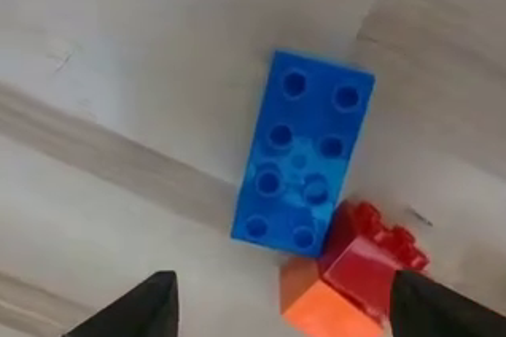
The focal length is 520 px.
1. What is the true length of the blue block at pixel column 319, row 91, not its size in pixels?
6.2 centimetres
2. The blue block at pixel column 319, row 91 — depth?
15.7 centimetres
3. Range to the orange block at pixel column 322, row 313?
17.5 centimetres
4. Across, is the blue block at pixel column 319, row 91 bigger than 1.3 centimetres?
yes
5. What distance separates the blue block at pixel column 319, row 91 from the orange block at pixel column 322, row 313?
7.4 centimetres
